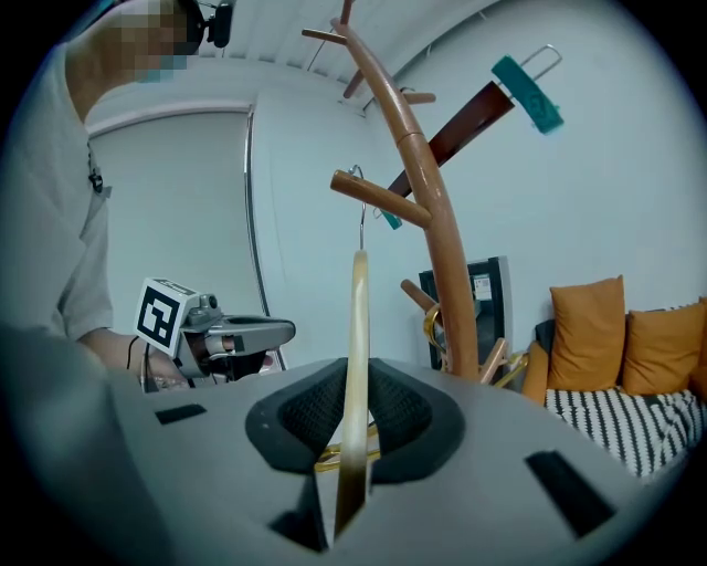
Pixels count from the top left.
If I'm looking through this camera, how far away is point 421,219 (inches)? 6 inches.
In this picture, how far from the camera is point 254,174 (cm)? 72 centimetres.
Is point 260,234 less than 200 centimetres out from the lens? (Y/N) Y.
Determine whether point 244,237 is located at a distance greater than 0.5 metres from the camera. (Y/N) Y.
